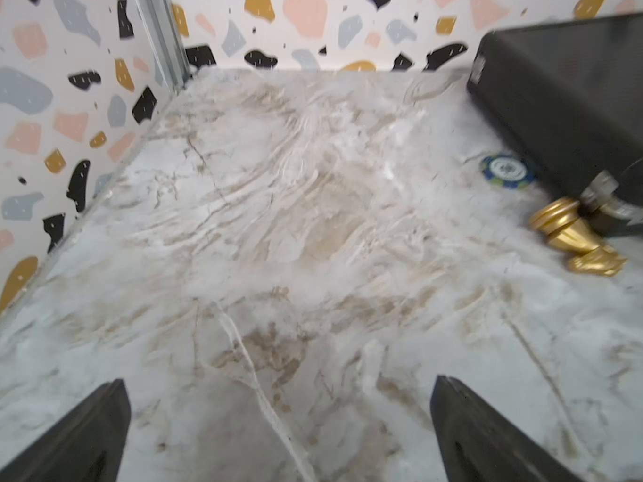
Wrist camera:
end effector approach offset of the gold trinket (meters):
0.116
end effector lateral offset to the blue poker chip (meters):
right 0.190
TCP lateral offset to the gold trinket (meters):
right 0.188
the blue poker chip ahead of fingertips along the approach axis (meters):
0.192
